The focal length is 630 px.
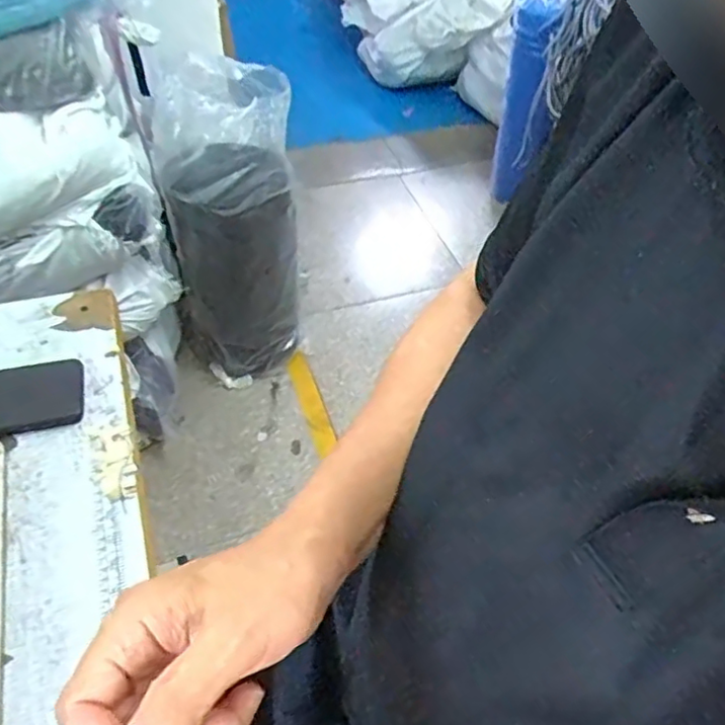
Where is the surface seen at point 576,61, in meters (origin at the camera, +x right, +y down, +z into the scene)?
(0.532, -0.749, 1.562)

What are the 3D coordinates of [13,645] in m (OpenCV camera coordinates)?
(-0.279, 0.226, 0.500)

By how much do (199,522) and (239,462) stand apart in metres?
0.175

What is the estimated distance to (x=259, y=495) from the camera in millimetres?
1469

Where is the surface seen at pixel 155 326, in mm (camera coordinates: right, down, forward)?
(-482, -83, 1457)

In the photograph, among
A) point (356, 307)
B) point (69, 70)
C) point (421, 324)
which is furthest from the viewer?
point (356, 307)

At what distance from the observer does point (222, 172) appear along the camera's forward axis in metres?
1.251

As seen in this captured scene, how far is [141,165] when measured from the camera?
135.1 cm

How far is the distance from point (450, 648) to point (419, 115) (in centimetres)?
265.8

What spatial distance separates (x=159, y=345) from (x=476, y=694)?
1.357m

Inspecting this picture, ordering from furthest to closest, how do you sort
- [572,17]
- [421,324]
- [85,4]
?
[572,17], [85,4], [421,324]

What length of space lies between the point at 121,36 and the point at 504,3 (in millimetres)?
1664

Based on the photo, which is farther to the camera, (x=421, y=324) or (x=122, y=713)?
(x=421, y=324)

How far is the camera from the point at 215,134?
3.955 feet

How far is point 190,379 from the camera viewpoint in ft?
5.354

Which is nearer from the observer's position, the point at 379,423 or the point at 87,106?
the point at 379,423

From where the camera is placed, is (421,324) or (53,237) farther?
(53,237)

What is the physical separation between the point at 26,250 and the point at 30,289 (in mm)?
76

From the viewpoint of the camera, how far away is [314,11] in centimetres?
246.1

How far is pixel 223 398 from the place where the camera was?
1655mm

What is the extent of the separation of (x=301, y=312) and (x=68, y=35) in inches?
38.18

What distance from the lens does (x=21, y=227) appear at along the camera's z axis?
3.844 feet

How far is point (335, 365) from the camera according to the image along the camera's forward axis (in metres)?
1.771
